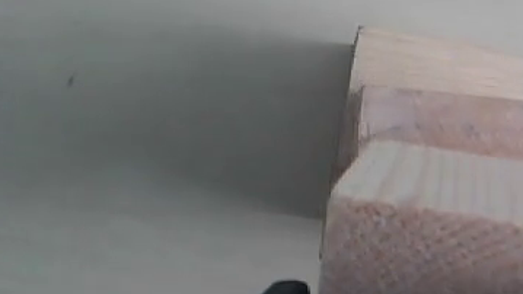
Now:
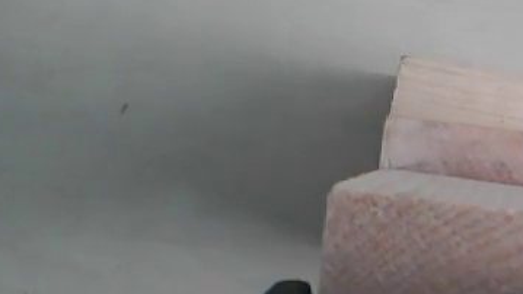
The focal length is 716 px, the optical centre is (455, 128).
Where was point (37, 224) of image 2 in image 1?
out of view
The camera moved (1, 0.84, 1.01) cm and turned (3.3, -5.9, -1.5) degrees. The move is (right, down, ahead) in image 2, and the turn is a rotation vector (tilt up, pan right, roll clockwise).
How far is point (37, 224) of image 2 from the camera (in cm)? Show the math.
Same point in image 1: out of view, so can't triangulate
Estimated depth: about 29.7 cm
